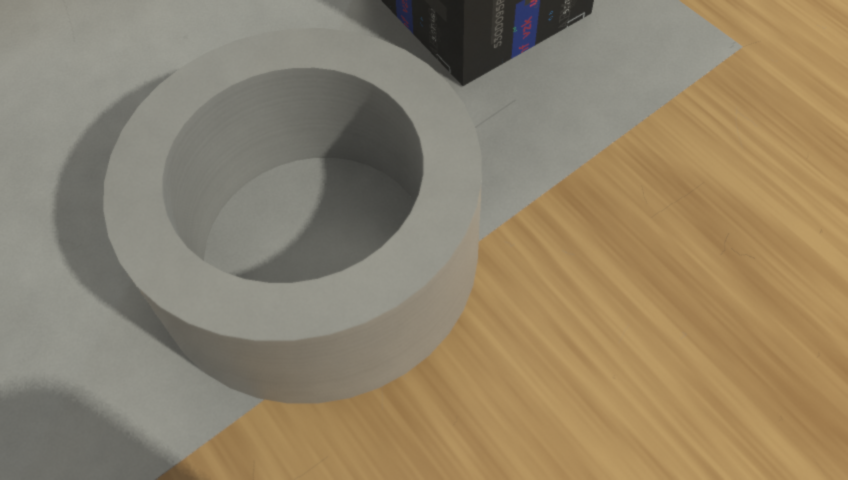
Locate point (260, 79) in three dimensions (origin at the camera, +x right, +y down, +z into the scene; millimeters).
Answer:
(-51, -50, 267)

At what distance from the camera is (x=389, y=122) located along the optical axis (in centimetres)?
27.3

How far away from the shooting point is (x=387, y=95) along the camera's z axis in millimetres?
261

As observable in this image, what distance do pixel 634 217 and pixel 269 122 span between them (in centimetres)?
12.8

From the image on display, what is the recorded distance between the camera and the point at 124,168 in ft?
0.816

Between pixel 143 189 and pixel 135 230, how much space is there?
0.014m

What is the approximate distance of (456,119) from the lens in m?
0.254

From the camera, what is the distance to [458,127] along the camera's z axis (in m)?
0.253

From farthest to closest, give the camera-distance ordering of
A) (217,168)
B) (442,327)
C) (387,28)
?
(387,28)
(217,168)
(442,327)

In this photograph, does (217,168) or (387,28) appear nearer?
(217,168)

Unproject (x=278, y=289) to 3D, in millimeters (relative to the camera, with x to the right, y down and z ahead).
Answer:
(-39, 13, 227)

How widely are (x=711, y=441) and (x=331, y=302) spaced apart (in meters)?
0.121

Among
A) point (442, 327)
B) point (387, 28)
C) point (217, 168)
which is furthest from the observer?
point (387, 28)

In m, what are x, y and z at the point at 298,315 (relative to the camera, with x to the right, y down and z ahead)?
(-0.033, 0.020, 0.223)

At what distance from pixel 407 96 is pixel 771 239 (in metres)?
0.132

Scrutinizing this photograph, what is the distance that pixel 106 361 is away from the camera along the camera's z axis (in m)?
0.270

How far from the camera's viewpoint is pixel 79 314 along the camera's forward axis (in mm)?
279

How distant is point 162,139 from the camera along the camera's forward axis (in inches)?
9.98

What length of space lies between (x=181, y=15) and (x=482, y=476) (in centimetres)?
22.0

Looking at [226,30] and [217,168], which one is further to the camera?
[226,30]

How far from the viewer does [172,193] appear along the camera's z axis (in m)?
0.256

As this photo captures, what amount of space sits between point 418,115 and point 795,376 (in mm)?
141

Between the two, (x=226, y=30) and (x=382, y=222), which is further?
(x=226, y=30)
